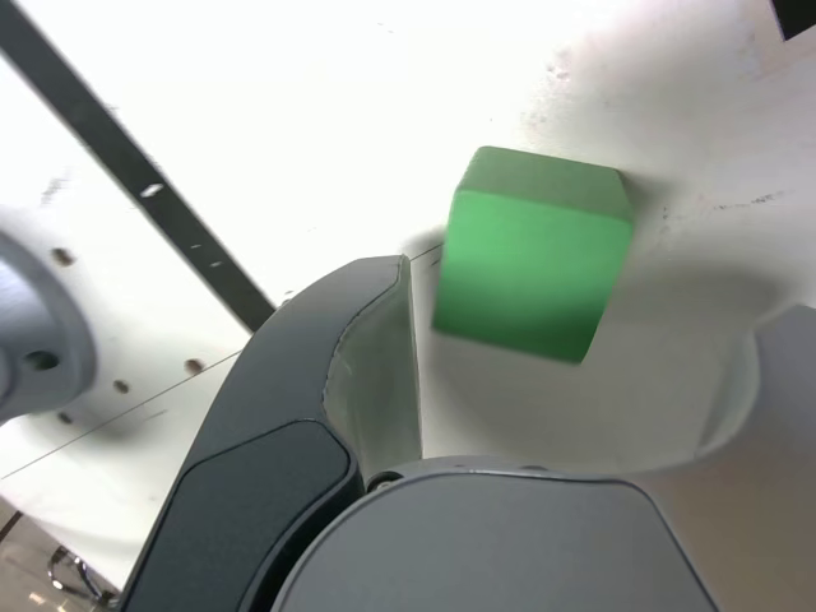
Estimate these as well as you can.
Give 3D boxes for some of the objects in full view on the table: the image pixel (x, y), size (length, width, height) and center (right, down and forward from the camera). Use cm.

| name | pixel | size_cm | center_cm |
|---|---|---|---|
| green cube | [536, 246] | [3.9, 3.9, 4.1] | [3.2, -1.7, 13.3] |

